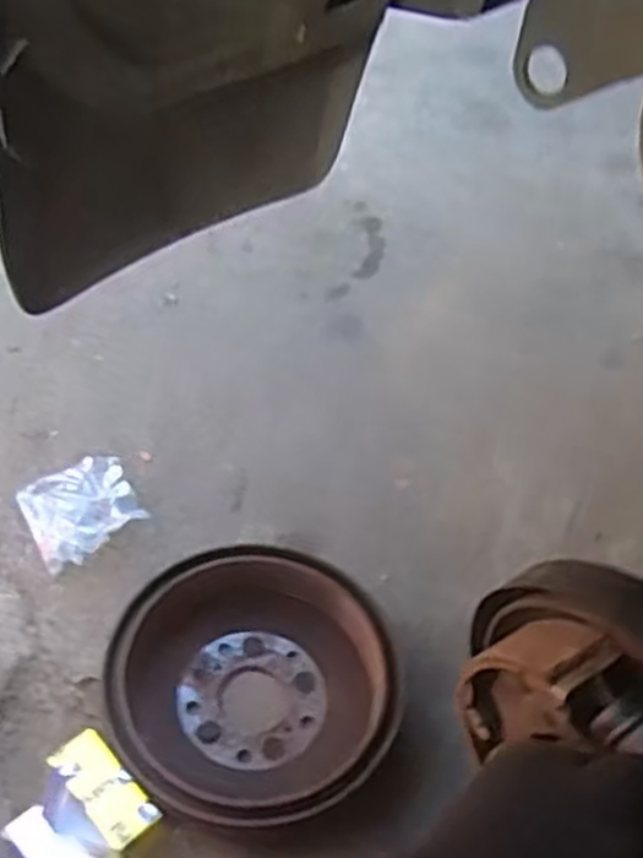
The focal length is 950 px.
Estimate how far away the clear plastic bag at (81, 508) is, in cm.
101.3
